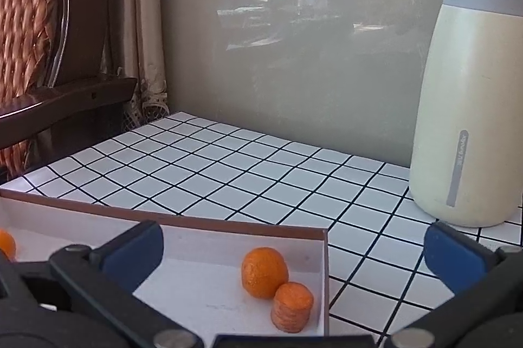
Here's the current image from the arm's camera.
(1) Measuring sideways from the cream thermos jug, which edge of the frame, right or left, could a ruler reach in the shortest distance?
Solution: right
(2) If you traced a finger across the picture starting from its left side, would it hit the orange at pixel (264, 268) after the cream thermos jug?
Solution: no
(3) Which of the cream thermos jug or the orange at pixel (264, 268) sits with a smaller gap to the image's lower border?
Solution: the orange
